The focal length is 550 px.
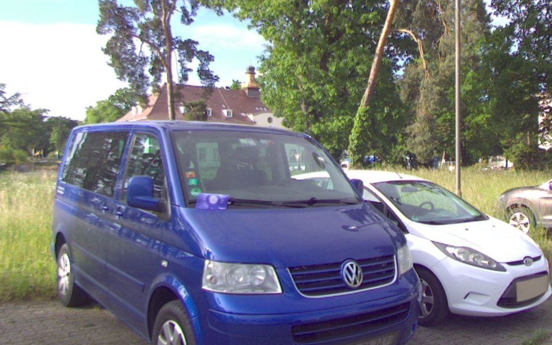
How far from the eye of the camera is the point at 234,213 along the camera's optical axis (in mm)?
3815

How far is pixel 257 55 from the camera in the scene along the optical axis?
3865 cm

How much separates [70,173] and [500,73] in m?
43.4

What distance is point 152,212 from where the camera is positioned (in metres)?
4.23

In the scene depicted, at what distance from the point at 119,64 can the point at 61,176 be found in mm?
43637

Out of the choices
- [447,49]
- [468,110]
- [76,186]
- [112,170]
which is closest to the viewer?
[112,170]

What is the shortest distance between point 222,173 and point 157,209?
1501 millimetres

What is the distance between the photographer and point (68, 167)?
6.62m

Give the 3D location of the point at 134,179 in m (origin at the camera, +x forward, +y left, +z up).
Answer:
(4.06, 0.98, -0.04)

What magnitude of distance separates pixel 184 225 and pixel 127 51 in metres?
48.7

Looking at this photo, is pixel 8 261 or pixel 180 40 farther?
pixel 180 40

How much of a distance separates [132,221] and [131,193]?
1.63 feet

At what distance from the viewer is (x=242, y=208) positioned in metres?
3.85

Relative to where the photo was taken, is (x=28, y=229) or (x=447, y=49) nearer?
(x=28, y=229)

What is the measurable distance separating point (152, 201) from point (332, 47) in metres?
32.7

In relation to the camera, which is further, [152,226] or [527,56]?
[527,56]

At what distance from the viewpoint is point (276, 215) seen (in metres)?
3.85

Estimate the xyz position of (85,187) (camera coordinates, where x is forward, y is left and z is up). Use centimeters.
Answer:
(587, 191, -14)

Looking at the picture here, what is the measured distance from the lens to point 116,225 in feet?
16.0

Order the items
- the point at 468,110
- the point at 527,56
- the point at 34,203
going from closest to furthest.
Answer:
the point at 34,203, the point at 527,56, the point at 468,110

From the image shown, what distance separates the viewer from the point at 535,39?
1777 inches

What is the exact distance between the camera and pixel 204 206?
386 centimetres

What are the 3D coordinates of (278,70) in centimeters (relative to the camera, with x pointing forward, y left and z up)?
(3805, -23, 678)
